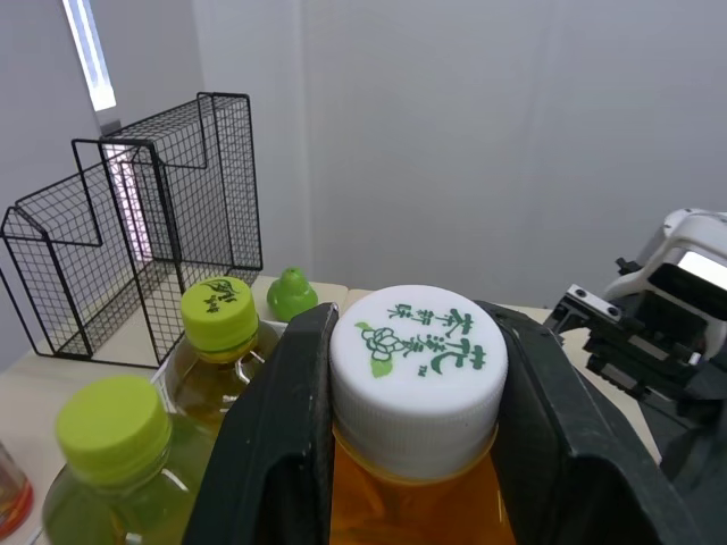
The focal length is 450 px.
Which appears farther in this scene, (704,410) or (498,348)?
(704,410)

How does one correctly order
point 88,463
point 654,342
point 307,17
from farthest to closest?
point 307,17 > point 654,342 > point 88,463

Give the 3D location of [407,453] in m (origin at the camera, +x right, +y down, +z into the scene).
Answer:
(0.007, 0.029, 0.073)

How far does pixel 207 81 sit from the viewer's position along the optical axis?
845mm

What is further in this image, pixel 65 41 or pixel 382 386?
pixel 65 41

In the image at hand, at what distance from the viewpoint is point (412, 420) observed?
0.07 m

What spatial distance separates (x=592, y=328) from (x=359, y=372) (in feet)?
0.71

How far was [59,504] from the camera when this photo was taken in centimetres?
15.0

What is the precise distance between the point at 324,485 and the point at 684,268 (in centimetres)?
20.1

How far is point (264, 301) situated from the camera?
0.69 meters

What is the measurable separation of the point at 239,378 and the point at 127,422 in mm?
63

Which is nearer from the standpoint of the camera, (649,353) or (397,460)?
(397,460)

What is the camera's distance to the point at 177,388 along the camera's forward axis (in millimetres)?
201

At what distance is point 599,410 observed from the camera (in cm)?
6.2

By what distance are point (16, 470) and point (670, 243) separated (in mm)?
540

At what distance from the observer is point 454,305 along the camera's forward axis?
0.286 ft

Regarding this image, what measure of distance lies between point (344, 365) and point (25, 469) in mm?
545

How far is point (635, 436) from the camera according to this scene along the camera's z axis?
61 mm

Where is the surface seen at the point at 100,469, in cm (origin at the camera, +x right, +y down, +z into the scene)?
(-8.2, 6.0, 13.6)

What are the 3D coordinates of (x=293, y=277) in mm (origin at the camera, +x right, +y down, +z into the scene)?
(-100, 6, 624)

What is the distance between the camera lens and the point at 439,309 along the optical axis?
86mm

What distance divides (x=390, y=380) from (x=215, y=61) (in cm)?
94.7

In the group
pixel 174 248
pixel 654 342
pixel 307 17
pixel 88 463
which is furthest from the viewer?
pixel 307 17
